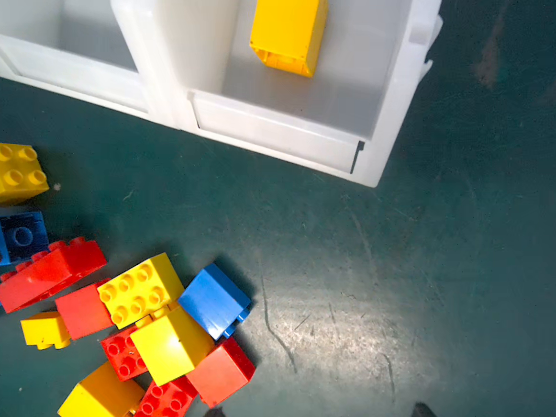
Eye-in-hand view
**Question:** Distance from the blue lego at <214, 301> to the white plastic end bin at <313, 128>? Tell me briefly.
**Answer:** Looks like 12.6cm.

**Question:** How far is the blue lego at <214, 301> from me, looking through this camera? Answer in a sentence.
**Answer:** I'd estimate 22.2cm.

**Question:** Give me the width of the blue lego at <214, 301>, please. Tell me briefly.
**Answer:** Roughly 3.9cm.

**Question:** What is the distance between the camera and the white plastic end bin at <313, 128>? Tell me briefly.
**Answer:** 16.8cm, roughly.

